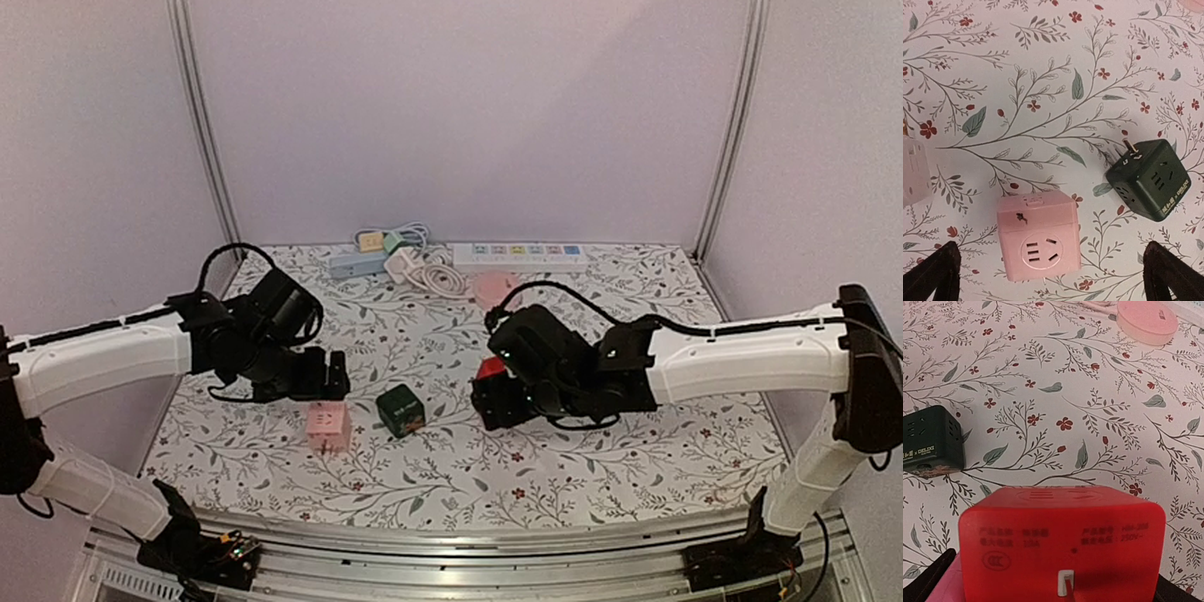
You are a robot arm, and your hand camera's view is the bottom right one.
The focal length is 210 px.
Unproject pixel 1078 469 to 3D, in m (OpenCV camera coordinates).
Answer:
(0.026, 0.018, 0.221)

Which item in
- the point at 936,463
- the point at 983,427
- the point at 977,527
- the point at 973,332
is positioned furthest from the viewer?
the point at 973,332

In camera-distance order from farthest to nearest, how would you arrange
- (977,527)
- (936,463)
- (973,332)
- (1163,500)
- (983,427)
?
1. (973,332)
2. (983,427)
3. (1163,500)
4. (936,463)
5. (977,527)

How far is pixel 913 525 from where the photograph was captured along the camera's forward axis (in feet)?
0.66

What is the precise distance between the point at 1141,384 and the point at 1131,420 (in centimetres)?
5.9

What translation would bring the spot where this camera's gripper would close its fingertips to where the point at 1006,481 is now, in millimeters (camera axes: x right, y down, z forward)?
(-41, -21, 124)

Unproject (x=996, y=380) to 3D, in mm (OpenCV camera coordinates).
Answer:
(-72, -91, 255)

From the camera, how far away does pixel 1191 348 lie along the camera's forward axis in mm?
279

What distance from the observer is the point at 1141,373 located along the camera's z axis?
0.26 m

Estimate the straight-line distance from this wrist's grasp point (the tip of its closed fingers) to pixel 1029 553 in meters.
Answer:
0.05

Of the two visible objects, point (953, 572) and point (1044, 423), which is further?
point (1044, 423)

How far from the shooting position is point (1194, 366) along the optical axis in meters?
0.27

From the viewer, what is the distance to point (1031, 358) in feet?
0.87

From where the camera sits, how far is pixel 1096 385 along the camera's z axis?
0.826 feet

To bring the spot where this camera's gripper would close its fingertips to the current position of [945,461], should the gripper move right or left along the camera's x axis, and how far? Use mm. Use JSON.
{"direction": "left", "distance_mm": 92}

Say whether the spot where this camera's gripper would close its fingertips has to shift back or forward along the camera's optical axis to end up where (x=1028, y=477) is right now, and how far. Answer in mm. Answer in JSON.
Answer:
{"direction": "forward", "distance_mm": 125}

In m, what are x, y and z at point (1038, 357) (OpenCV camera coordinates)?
(-0.018, -0.124, 0.266)

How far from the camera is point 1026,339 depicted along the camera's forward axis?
0.910 ft

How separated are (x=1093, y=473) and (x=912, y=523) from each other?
0.21 m

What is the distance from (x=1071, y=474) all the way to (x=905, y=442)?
17.0 cm

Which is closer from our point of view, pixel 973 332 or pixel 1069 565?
pixel 1069 565

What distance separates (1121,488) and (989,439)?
15.2cm

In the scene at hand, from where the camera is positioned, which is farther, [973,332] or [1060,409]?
[973,332]

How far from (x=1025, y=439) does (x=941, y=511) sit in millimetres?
124

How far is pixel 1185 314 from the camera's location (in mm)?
290

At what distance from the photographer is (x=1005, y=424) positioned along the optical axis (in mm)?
237

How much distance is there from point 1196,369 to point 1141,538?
325 millimetres
